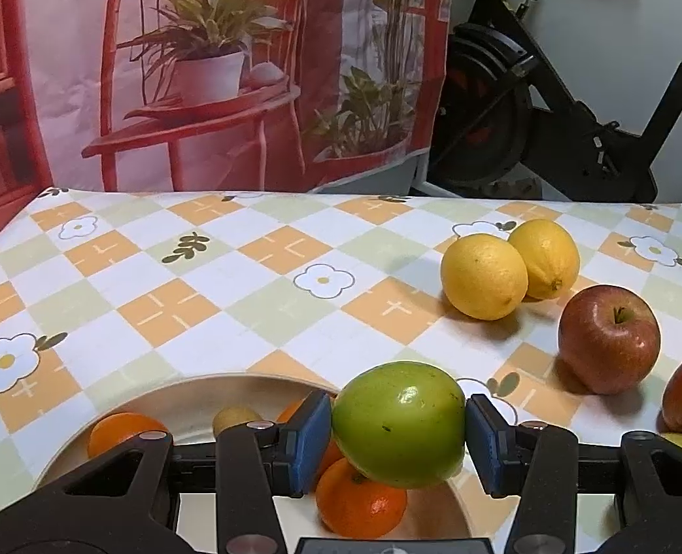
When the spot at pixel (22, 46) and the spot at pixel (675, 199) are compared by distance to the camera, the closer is the spot at pixel (22, 46).
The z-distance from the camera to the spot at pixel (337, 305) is 13.2 inches.
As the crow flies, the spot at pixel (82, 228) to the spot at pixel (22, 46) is 13.9 inches.
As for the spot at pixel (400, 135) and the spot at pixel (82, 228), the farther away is the spot at pixel (400, 135).
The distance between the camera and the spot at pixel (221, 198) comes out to 18.5 inches.
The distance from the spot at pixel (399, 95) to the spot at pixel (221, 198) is 33.6 inches.
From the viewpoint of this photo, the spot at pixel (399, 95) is 46.7 inches away.
